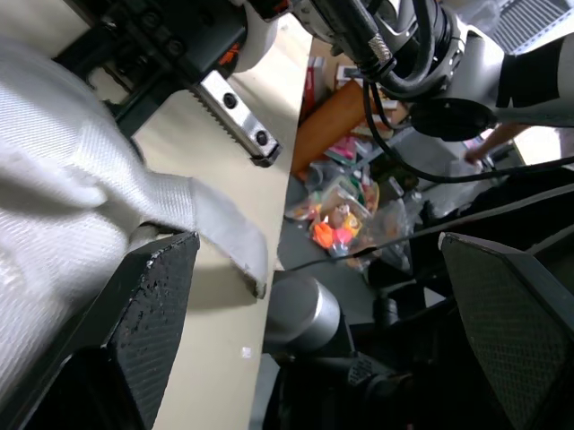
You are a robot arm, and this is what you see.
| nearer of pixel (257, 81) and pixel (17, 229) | pixel (17, 229) |
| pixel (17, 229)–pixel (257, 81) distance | 24.2 cm |
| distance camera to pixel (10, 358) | 6.6 cm |
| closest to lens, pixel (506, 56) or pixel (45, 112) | pixel (45, 112) |
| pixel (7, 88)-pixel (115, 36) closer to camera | pixel (7, 88) |
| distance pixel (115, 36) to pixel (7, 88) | 5.3 cm |
